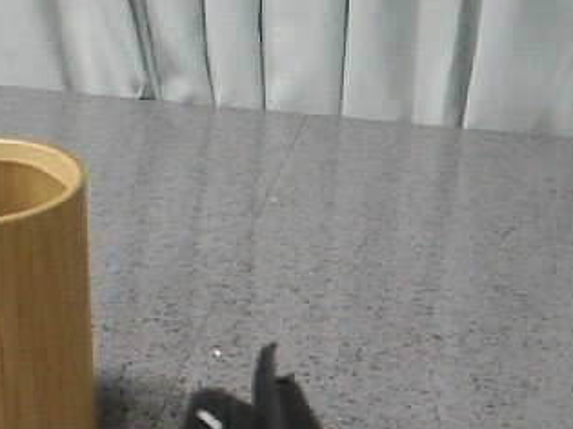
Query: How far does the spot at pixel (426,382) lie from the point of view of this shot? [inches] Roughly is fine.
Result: 18 inches
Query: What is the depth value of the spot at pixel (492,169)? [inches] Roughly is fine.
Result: 28 inches
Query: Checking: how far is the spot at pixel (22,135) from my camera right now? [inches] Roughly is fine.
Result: 29 inches
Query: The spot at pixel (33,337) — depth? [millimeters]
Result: 316 millimeters
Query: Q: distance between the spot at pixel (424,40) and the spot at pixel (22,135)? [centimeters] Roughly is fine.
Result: 36 centimeters
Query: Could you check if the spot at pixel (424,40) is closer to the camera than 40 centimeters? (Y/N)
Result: N
